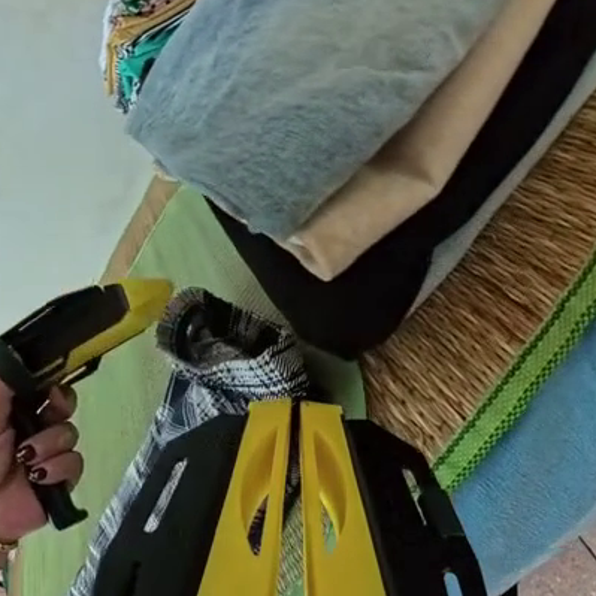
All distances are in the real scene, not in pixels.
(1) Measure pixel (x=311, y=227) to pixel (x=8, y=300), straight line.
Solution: about 1.065 m
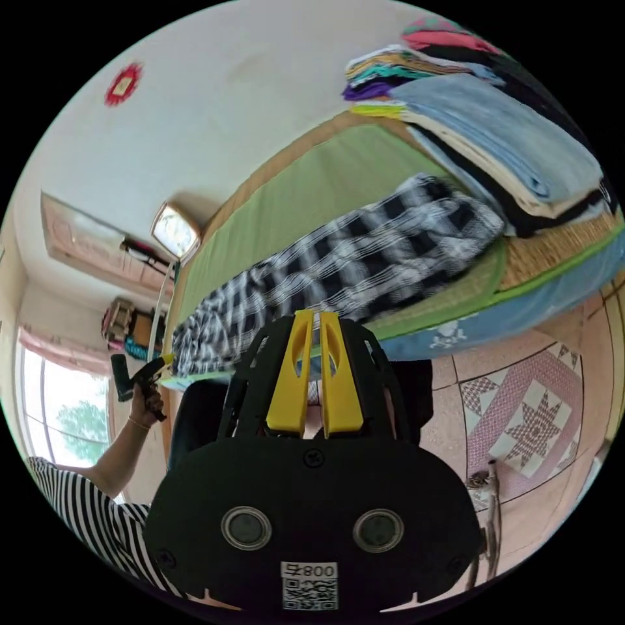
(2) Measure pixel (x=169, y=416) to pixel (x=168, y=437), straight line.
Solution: about 0.353 m
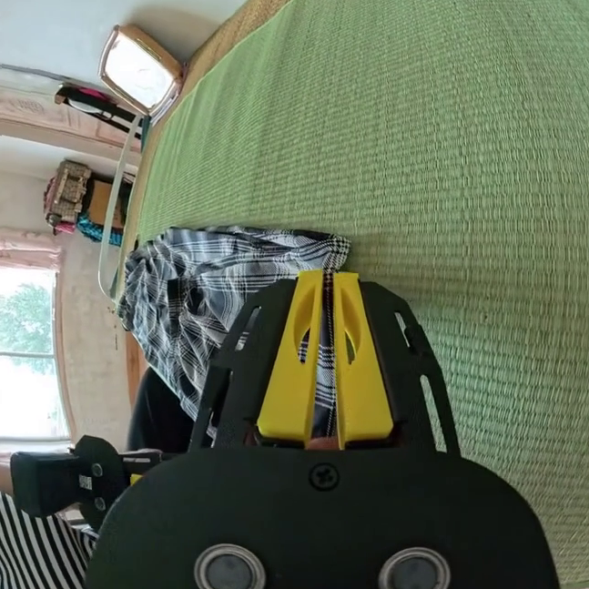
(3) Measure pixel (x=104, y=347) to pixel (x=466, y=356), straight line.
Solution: about 3.334 m
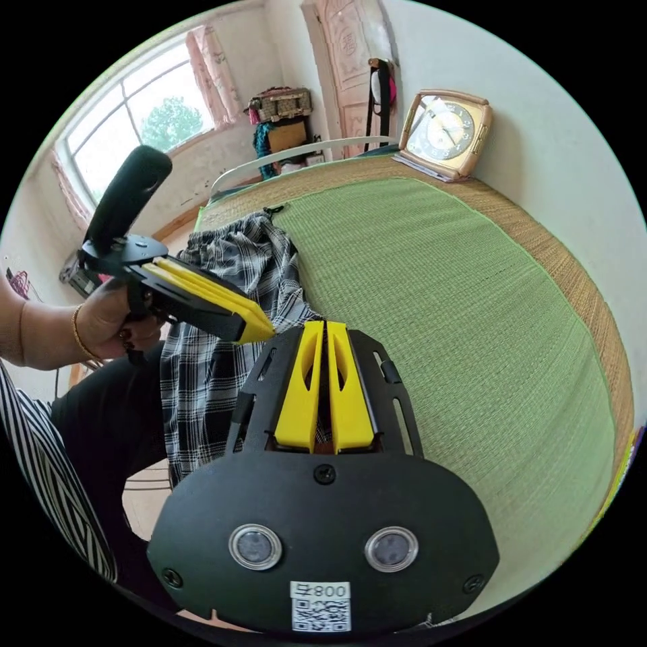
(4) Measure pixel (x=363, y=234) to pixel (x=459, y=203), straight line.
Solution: about 0.302 m
